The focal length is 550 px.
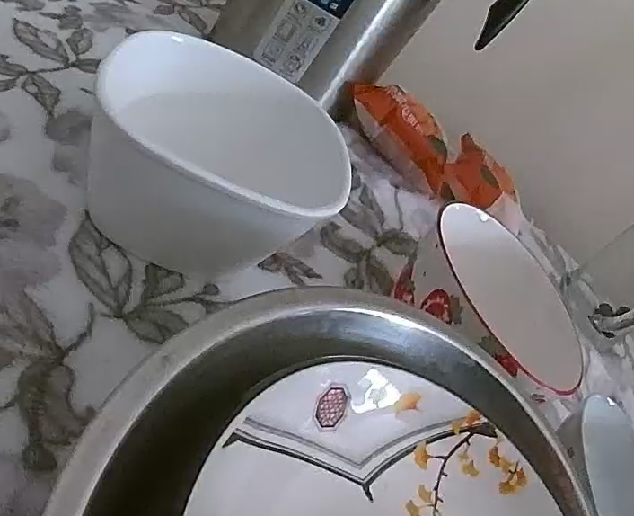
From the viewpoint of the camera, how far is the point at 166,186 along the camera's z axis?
0.604 feet

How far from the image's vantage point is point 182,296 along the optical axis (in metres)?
0.221

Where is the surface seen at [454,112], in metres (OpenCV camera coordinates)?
(0.145, -0.154, 0.548)

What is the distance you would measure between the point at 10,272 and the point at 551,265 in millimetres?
484

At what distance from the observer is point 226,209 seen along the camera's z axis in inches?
7.49

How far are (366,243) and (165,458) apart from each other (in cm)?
23.0

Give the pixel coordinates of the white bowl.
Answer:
(212, 169)

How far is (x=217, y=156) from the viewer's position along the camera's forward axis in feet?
0.918

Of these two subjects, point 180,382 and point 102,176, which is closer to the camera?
point 180,382

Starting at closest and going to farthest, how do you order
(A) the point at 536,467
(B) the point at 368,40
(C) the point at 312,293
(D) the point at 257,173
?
(C) the point at 312,293 → (A) the point at 536,467 → (D) the point at 257,173 → (B) the point at 368,40

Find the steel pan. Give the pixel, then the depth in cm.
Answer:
(321,312), 16.4 cm

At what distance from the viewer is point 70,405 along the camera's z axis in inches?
6.43

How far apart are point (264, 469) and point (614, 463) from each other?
0.273 metres

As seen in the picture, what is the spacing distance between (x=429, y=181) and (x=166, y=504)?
341 millimetres

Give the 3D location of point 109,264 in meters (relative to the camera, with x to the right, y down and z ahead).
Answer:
(-0.082, 0.001, 0.211)

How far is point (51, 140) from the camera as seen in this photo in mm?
239

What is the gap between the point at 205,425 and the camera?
123 mm

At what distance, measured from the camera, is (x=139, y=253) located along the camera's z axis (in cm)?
22.0

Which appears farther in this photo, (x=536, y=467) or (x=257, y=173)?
(x=257, y=173)
